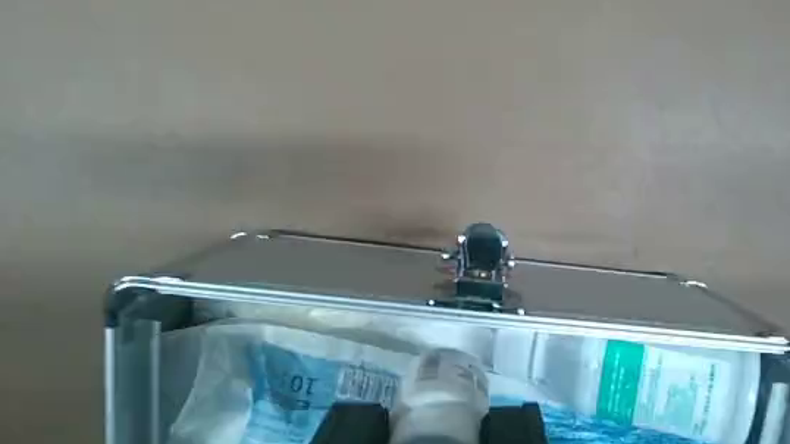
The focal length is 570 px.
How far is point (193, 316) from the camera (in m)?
0.23
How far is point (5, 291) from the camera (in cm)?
31.1
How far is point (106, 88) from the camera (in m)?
0.29
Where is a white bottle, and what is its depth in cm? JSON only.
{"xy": [658, 388], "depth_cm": 21.3}
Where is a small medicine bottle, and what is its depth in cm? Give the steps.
Pixel: (436, 409)
Edge pixels: (391, 433), (479, 442)
Span in pixels = sqrt((479 - 391)^2 + (442 - 433)^2) = 88 px
True span: about 2.0 cm
Distance = focal length * true span / span in pixels = 570 * 2.0 / 88 = 13.0 cm
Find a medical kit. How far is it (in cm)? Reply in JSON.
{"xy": [436, 300], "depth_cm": 19.8}
